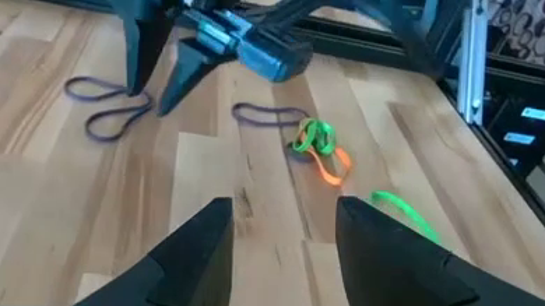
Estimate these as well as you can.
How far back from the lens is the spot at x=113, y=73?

408 millimetres

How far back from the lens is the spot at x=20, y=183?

281 millimetres

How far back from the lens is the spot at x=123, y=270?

255 millimetres

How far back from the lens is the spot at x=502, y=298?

63 millimetres

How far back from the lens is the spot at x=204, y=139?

369 millimetres

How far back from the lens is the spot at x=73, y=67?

399 millimetres

